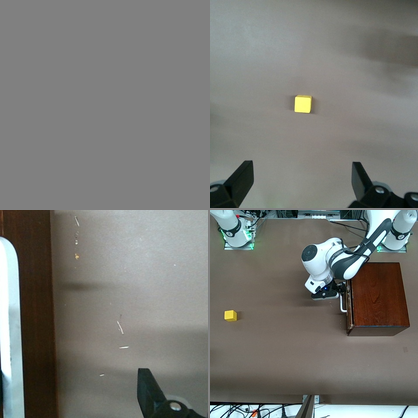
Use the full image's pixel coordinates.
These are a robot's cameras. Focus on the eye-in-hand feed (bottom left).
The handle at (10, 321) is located 0.064 meters from the end effector's fingertips.
